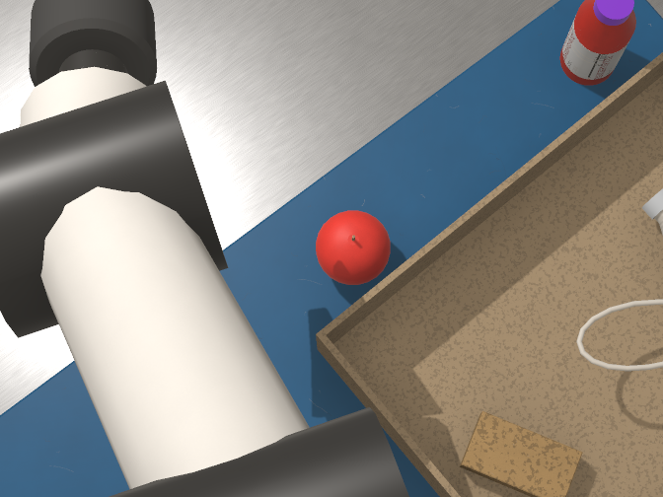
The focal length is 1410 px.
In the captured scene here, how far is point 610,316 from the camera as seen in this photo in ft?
3.898

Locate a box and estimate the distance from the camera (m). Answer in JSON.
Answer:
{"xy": [520, 458], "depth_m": 1.138}

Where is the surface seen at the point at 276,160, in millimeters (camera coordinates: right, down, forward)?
(-74, -120, 1917)

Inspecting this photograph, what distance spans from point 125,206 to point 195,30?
129.1cm

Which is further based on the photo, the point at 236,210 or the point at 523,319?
the point at 236,210

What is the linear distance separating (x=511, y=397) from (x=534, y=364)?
0.034 meters

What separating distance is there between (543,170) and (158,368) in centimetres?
64.5

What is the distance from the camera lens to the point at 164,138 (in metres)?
0.720

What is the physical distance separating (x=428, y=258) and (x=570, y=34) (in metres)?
0.226

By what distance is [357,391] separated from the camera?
114.3 centimetres

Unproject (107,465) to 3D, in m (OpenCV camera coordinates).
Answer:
(-0.185, 0.179, 1.165)

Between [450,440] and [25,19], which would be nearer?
[450,440]

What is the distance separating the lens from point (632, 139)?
4.014ft

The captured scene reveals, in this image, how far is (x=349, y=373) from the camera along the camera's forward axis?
1106 millimetres

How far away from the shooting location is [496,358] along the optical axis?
1180mm

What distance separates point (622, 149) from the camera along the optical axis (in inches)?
48.09

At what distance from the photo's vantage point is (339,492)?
544 millimetres
